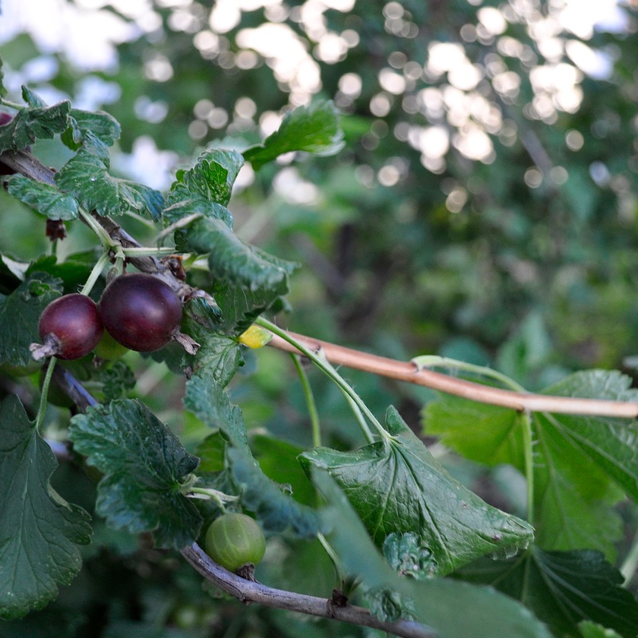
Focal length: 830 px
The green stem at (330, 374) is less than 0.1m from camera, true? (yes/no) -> No.
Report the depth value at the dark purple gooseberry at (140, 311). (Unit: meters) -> Close to 0.141m.
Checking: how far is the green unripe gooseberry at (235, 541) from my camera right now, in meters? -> It's about 0.149m away.
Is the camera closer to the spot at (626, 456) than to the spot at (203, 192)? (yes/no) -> No.
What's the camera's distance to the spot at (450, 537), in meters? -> Maybe 0.156m.
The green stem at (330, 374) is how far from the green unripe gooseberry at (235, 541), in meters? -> Around 0.036m, point to point.
